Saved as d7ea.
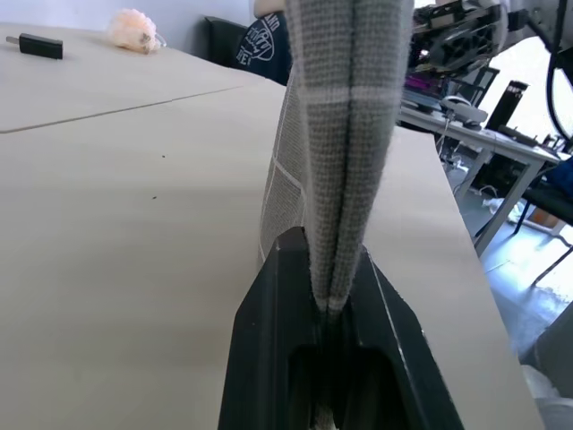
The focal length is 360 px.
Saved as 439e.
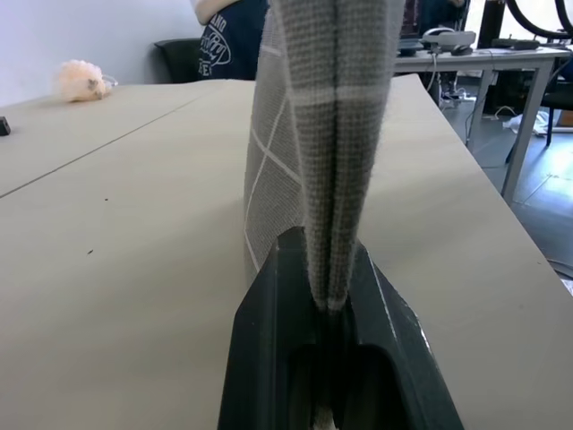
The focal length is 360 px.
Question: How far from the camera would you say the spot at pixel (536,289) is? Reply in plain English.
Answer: That's 6.8 in.

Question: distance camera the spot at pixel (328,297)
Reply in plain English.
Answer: Somewhere near 2.4 in.

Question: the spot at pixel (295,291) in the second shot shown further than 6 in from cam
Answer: nope

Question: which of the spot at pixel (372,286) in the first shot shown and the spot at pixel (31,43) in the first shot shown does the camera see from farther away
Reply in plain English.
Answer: The spot at pixel (31,43) in the first shot shown is further away.

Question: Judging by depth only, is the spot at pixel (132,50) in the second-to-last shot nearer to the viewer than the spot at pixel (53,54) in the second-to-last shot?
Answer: nope

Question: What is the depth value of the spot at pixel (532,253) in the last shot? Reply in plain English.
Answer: The camera is 7.8 in from the spot at pixel (532,253) in the last shot.

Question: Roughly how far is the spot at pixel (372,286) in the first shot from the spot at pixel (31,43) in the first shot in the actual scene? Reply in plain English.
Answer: ~24.6 in

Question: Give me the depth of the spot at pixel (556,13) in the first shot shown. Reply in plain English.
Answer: The camera is 12.1 in from the spot at pixel (556,13) in the first shot shown.

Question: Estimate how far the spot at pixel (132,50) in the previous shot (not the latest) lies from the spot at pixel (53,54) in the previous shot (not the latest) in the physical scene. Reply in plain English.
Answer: It's about 9.3 in.

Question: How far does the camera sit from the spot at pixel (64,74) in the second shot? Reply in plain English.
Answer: Close to 25.6 in.

